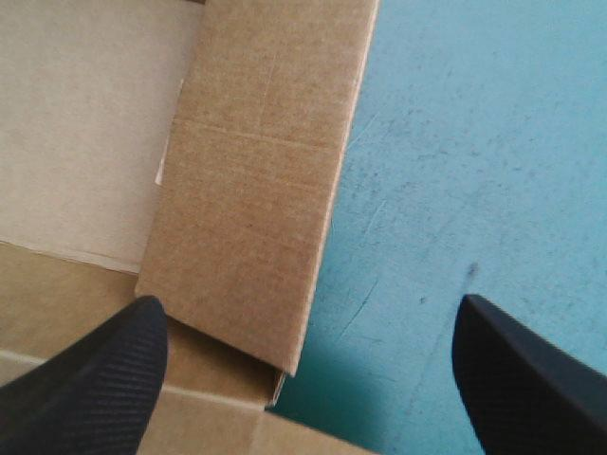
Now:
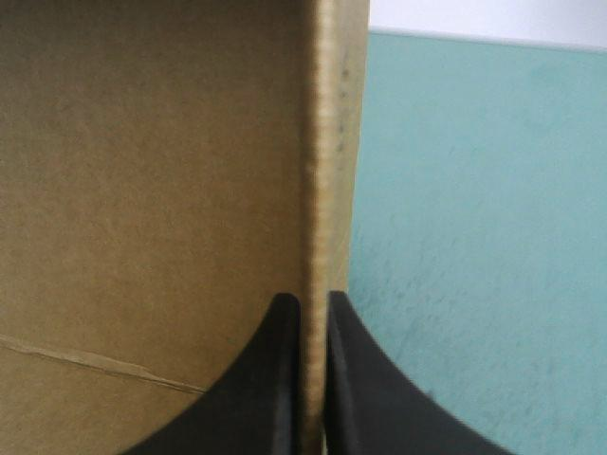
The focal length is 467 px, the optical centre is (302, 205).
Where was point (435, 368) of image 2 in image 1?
[486, 238]
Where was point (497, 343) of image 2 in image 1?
[561, 227]
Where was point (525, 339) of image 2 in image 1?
[592, 230]
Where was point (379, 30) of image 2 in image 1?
out of view
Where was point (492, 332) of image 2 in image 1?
[560, 214]
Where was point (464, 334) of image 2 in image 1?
[528, 210]
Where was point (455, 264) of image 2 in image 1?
[544, 130]
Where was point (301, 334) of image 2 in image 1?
on the gripper
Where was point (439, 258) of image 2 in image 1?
[528, 118]
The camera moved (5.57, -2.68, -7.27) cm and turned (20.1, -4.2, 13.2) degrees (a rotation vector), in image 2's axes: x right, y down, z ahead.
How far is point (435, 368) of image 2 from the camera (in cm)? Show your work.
Match in image 1: (486, 238)
Lens distortion: small
Without the rotation = (486, 238) rotated by (-20.1, 4.2, -13.2) degrees = (566, 363)
Parallax in x = 566 − 435 = 131 px
Pixels from centre = 566 − 302 = 264 px
Depth = (focal length × move right − pixels from centre × move ahead) / parallax = (467 × 5.57 − 264 × (-7.27)) / 131 = (2601.19 − (-1919.28)) / 131 = 4520.47 / 131 = 34.5 cm
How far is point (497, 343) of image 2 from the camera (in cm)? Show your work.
Match in image 1: (561, 227)
Lens distortion: small
Without the rotation = (561, 227) rotated by (-20.1, 4.2, -13.2) degrees = (643, 331)
Parallax in x = 643 − 497 = 146 px
Pixels from centre = 643 − 302 = 341 px
Depth = (focal length × move right − pixels from centre × move ahead) / parallax = (467 × 5.57 − 341 × (-7.27)) / 146 = (2601.19 − (-2479.07)) / 146 = 5080.26 / 146 = 34.8 cm
